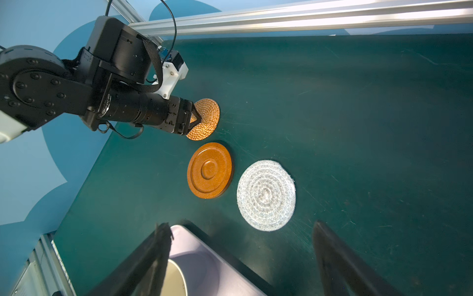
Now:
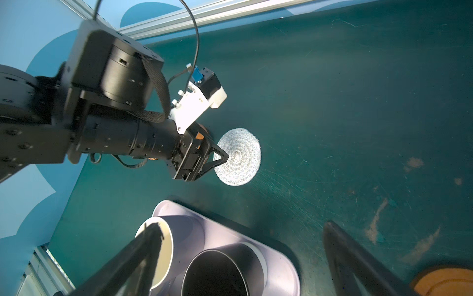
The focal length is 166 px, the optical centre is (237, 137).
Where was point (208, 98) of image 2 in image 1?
moved
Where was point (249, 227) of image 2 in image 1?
[272, 286]
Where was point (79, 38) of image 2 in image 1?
moved
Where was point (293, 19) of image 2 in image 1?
[349, 40]
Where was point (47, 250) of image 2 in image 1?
[52, 241]
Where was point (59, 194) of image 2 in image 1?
[70, 185]
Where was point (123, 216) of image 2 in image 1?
[131, 227]
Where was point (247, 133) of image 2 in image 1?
[280, 169]
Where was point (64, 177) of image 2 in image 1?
[77, 169]
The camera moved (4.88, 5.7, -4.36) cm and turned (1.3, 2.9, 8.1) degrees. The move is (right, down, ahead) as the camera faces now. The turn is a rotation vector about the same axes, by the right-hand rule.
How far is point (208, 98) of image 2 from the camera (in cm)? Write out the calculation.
Same point in image 1: it moved, so can't triangulate
Depth by eye ≈ 22.7 cm
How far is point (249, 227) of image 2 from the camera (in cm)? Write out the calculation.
Same point in image 1: (272, 286)
Lens distortion: small, but non-square pixels can throw off triangulation
Depth by eye ≈ 28.8 cm
